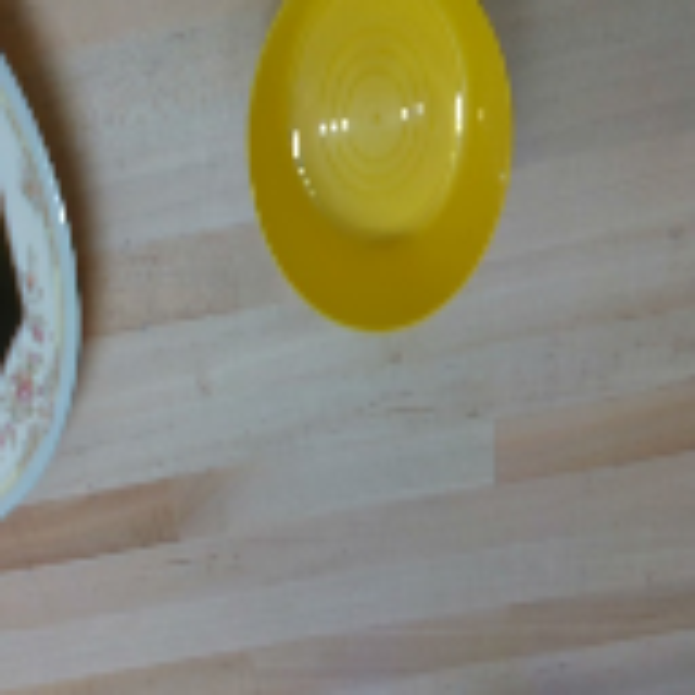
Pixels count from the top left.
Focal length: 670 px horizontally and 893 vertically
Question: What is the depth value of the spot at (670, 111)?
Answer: 328 mm.

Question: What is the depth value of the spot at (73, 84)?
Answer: 324 mm.

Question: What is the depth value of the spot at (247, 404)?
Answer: 388 mm.

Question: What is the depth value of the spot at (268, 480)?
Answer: 406 mm.

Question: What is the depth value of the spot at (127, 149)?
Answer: 335 mm.

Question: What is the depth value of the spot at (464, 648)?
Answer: 453 mm.

